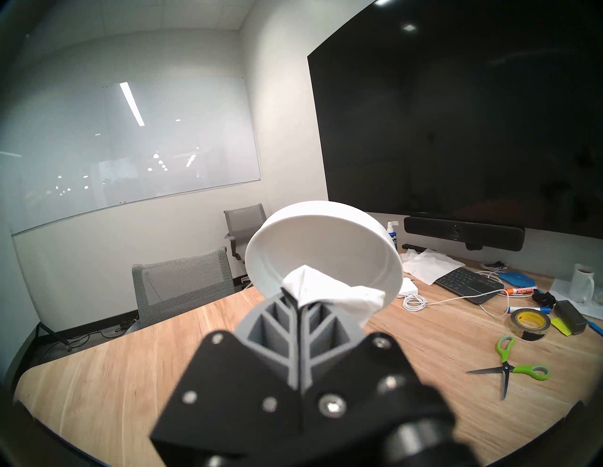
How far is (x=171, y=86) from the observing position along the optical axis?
214.9cm

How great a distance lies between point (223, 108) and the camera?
2.430 m

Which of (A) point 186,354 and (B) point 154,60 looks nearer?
(A) point 186,354

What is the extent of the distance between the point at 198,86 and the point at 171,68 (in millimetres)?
349

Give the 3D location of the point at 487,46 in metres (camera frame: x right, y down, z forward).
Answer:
(0.563, -0.559, 0.508)

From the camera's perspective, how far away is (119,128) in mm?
1969

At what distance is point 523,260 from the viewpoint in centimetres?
71.1

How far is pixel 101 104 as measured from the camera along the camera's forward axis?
1836 millimetres

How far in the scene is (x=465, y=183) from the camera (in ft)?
2.398

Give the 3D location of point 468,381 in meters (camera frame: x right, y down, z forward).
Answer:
(0.342, 0.303, 0.390)

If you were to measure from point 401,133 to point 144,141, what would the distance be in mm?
2371

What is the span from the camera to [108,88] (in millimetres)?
1844

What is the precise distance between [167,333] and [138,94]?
2461 millimetres

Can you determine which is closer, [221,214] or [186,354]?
[186,354]

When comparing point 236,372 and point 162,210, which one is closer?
point 236,372

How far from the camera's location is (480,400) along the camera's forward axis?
13.33 inches

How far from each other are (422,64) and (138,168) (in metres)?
2.479

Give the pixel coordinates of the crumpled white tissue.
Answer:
[329,294]
